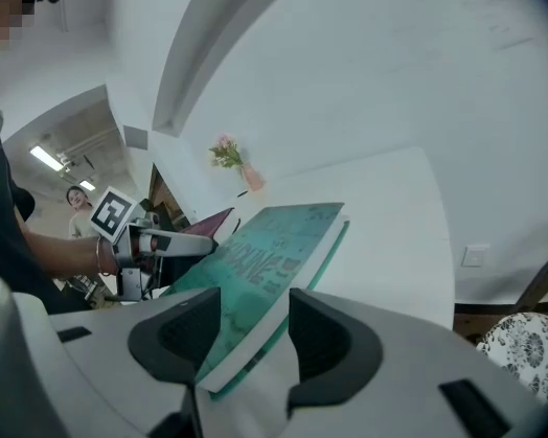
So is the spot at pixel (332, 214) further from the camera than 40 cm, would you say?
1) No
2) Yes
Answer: 1
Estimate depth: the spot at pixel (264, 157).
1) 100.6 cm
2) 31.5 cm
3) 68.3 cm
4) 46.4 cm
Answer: 3
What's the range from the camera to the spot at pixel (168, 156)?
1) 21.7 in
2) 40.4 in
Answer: 2
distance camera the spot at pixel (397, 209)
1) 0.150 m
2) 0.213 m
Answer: 2
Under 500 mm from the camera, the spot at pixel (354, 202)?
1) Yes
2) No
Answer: 1
